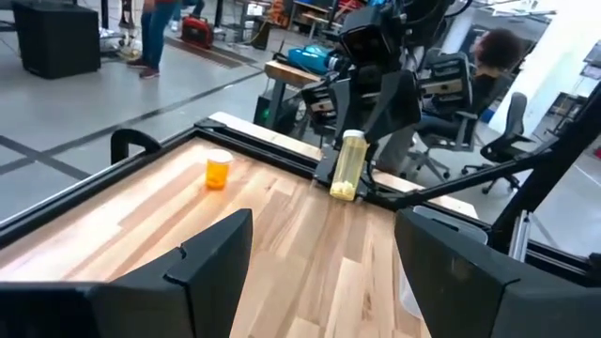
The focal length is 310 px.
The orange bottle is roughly 1.7 inches across.
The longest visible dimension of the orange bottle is 3.0 inches.
